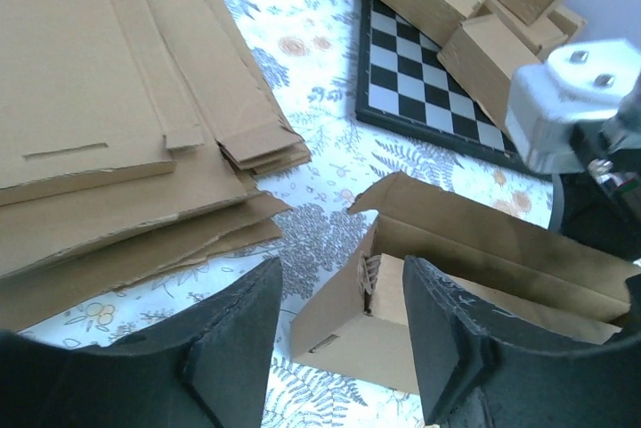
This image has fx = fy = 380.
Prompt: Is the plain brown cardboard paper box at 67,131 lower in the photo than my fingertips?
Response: No.

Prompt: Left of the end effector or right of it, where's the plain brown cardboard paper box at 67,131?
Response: Left.

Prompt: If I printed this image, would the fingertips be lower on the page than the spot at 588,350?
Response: No.

